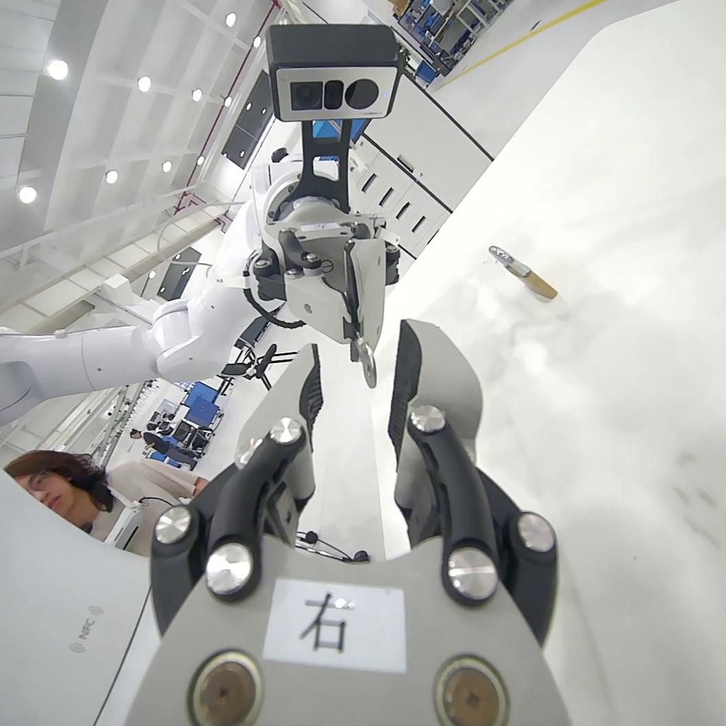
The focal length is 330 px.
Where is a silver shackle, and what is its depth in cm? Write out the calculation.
Position in the image: (524, 272)
Edges: (490, 246), (553, 299)
Size in the image = sqrt((553 - 490)^2 + (299 - 246)^2) = 82 px
Real size: about 6.9 cm
Depth = focal length * real size / size in the image = 330 * 6.9 / 82 = 27.8 cm
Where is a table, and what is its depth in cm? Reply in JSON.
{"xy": [617, 206], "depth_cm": 25.6}
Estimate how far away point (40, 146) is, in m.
3.244
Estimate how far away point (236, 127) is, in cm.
559.2
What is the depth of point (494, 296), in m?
0.347
